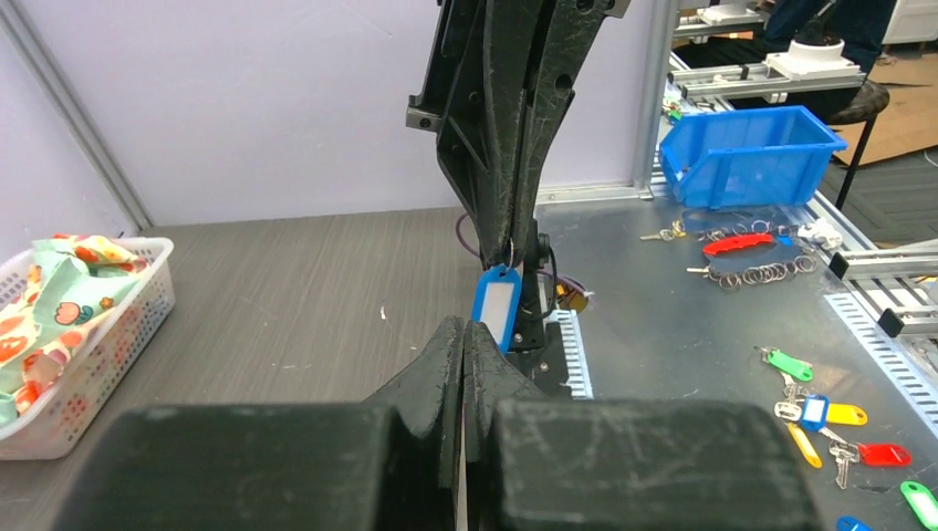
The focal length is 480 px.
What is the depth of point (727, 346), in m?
0.600
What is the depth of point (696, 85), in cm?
120.3
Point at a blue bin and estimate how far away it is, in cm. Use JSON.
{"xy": [743, 157], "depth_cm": 76.1}
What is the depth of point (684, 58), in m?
1.515
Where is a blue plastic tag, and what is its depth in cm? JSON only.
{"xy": [499, 282], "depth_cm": 21.1}
